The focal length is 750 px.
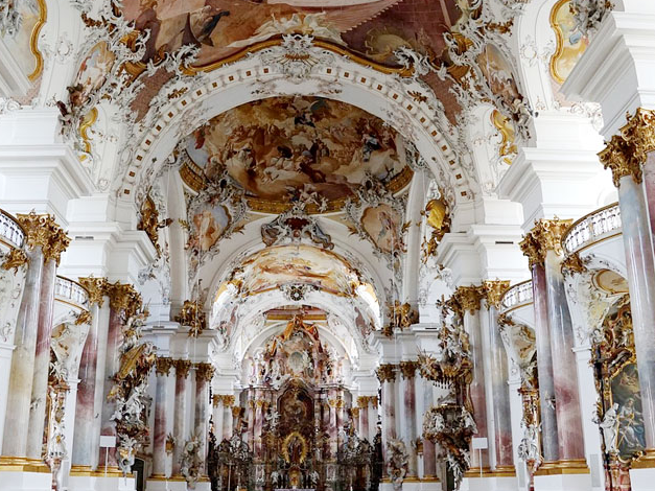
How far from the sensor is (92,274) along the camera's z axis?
17.3 metres

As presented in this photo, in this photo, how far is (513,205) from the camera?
18.0 metres

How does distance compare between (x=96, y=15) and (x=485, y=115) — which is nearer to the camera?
(x=96, y=15)

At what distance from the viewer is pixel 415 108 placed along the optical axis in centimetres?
1927

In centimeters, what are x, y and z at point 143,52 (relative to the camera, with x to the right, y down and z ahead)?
(-414, -434, 1684)

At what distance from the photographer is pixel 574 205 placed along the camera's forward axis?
14.5m

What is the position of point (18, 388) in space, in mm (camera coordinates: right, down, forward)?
(-5392, 2486, 12990)

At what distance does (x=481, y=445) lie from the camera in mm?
17306

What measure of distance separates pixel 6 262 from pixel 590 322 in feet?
33.7

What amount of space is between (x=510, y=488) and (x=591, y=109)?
320 inches

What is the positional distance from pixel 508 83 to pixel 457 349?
637cm

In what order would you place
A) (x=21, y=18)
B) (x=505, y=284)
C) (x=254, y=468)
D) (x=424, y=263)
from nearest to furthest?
(x=21, y=18) < (x=505, y=284) < (x=424, y=263) < (x=254, y=468)

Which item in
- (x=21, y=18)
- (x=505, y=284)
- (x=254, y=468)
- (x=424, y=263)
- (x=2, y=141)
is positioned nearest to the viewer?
(x=21, y=18)

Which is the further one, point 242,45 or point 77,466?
point 242,45

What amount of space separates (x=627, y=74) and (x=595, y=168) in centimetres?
413

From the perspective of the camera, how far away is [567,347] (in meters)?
13.5

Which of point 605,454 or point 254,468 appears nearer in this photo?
point 605,454

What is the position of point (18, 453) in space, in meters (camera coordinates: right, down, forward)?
(-5.29, 3.56, 12.73)

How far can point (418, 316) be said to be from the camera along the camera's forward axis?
2778 centimetres

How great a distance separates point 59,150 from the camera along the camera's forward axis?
14123 mm

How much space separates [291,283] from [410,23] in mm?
23350

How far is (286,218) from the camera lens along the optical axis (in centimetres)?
2959

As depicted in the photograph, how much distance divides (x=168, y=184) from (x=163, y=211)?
1579 millimetres
